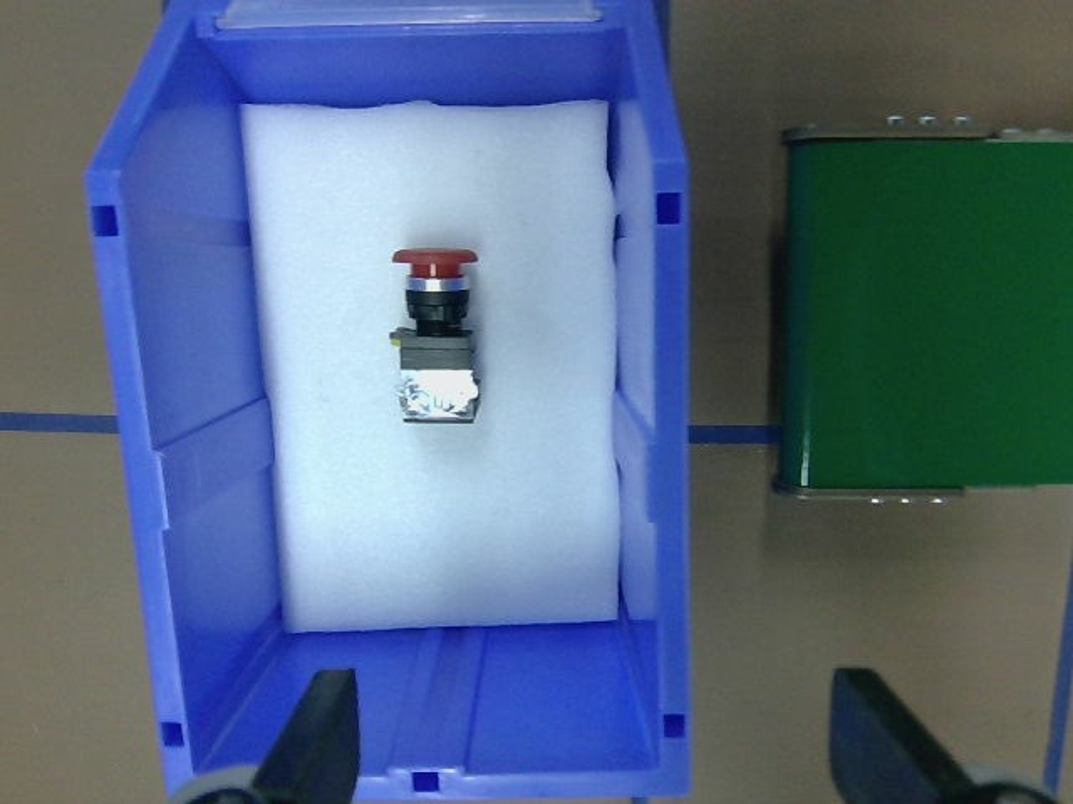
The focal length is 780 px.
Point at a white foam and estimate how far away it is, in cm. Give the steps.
Pixel: (482, 523)
Endpoints: (427, 104), (437, 623)
Apparent size = √((437 − 427)² + (623 − 104)²) = 519 px
Real size ≈ 25.2 cm
Distance = focal length × real size ÷ apparent size = 780 × 25.2 ÷ 519 = 37.9 cm
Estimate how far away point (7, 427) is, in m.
0.414
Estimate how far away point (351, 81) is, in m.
0.347
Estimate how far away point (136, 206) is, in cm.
27.1
